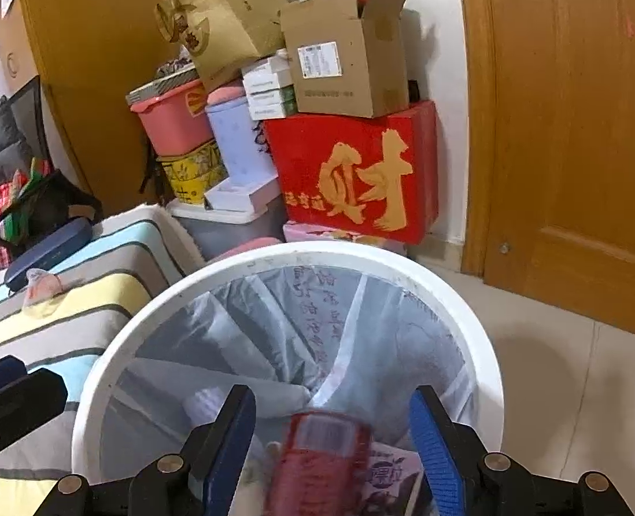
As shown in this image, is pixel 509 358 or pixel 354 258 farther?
pixel 509 358

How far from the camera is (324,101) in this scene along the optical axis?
0.72m

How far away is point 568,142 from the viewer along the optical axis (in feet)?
1.85

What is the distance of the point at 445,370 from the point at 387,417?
0.290 ft

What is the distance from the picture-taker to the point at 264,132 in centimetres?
92.0

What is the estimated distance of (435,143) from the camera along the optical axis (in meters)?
0.78

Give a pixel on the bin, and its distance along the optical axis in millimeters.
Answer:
(476, 328), 164 millimeters

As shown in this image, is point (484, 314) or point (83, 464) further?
point (484, 314)

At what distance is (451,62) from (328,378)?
2.299ft

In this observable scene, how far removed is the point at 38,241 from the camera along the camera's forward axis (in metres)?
0.70

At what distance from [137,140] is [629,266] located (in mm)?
1427

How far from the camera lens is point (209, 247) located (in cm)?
109.8

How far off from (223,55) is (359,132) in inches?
14.78

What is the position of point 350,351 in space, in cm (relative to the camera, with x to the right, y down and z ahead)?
(2.7, 7.5, 28.1)

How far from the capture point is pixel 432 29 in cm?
63.1

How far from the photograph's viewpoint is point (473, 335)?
16.2cm

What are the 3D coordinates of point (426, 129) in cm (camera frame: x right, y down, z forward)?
(23.3, -28.7, 71.9)

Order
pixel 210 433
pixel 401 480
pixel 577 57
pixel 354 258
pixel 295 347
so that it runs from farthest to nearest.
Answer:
pixel 577 57
pixel 295 347
pixel 354 258
pixel 401 480
pixel 210 433
